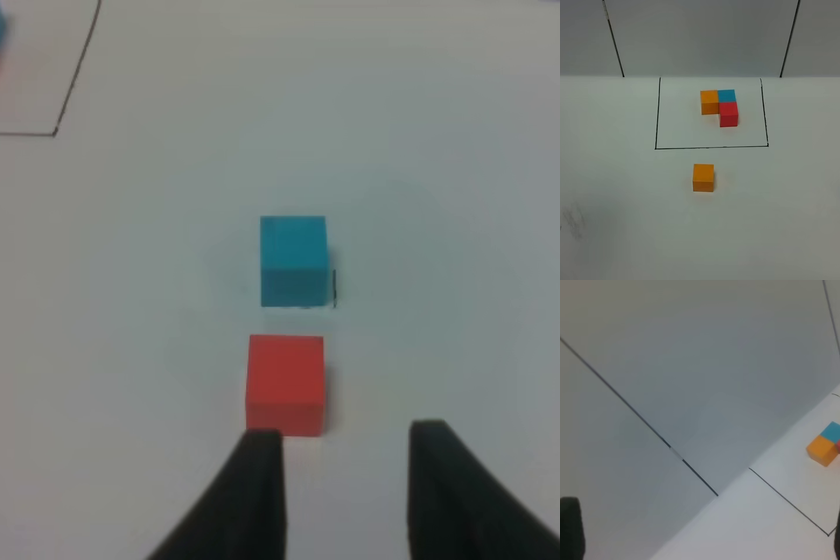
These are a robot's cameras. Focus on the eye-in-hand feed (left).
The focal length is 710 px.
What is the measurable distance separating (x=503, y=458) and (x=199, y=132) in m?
0.319

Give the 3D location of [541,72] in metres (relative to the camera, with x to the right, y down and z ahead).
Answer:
(0.223, -0.176, 0.599)

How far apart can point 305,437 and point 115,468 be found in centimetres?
9.9

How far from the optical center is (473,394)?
403mm

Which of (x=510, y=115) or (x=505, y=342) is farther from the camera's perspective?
(x=510, y=115)

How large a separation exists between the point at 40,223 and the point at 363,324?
22.3cm

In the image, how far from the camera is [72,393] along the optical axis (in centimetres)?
40.0

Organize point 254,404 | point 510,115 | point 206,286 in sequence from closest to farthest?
1. point 254,404
2. point 206,286
3. point 510,115

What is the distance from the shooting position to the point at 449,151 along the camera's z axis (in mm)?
535

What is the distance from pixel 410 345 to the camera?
0.424 metres

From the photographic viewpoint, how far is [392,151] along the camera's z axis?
53.3 cm

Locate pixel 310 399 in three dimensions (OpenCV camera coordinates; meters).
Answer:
(0.016, 0.061, 0.363)

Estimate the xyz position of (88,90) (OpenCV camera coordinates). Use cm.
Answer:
(-14.9, -14.7, 56.5)

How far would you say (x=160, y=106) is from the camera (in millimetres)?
557

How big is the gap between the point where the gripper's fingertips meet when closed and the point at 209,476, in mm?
266

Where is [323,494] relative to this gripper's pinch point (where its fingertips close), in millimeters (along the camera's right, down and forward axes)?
(14, 80, 246)

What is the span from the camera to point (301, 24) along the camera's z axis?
24.87 inches

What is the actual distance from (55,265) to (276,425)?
18.1cm

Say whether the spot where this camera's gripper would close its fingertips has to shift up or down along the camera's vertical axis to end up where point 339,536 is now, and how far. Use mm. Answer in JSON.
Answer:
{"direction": "down", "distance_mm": 97}

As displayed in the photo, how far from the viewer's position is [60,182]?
0.502 m

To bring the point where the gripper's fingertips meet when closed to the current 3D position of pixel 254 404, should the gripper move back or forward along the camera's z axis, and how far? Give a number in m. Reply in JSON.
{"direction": "forward", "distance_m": 0.243}

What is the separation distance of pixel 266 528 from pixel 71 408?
32.4 centimetres

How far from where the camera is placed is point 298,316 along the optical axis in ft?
1.432

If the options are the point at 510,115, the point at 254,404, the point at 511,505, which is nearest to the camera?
the point at 511,505

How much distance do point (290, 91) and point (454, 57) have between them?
15.1cm

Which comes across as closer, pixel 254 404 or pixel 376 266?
pixel 254 404

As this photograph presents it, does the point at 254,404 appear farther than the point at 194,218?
No
